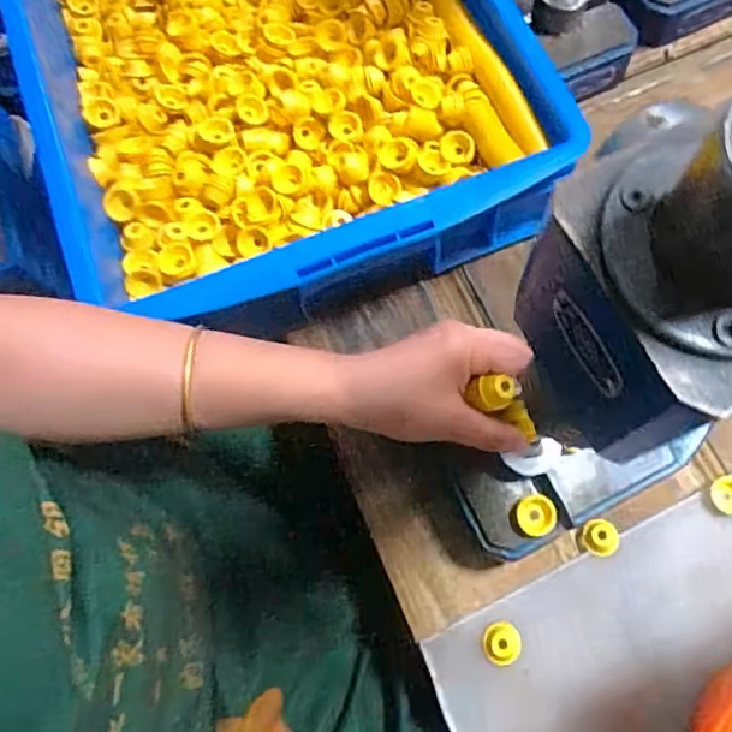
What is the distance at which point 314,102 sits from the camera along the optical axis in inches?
20.19

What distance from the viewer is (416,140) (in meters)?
0.49

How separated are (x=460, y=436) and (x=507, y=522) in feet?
0.29

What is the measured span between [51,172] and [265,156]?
14.0cm

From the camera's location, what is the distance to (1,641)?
297 millimetres

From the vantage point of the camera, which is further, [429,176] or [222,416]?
[429,176]

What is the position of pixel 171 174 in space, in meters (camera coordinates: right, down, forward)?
(-0.142, -0.143, 0.503)

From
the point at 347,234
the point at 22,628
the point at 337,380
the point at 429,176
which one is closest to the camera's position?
the point at 22,628

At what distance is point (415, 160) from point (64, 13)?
35.6cm

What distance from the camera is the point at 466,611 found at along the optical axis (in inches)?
18.84

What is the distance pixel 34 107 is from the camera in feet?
1.55

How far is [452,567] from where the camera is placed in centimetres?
48.6

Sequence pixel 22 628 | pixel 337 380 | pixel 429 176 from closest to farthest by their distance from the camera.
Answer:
pixel 22 628 < pixel 337 380 < pixel 429 176

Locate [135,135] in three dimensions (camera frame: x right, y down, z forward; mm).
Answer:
(-175, -179, 524)

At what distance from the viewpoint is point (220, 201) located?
0.50 meters

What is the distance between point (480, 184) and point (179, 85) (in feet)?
0.87

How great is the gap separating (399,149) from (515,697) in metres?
0.39

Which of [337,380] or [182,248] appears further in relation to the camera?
[182,248]

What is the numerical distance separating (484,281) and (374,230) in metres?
0.15

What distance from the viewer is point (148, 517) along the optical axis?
45.7 cm

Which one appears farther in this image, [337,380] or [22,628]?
[337,380]

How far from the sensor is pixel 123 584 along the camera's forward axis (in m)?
0.39

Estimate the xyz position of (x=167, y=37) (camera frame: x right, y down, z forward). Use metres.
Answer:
(-0.160, -0.268, 0.544)
